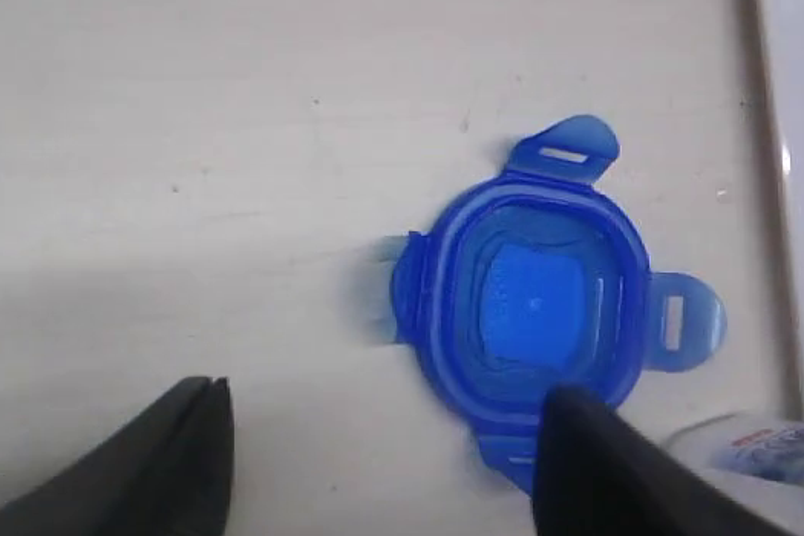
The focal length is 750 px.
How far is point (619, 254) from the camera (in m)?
0.251
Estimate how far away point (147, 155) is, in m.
0.206
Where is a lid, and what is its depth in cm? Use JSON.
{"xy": [535, 314], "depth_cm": 24.3}
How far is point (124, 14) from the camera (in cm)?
20.7
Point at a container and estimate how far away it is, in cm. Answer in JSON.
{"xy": [801, 458], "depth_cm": 21.6}
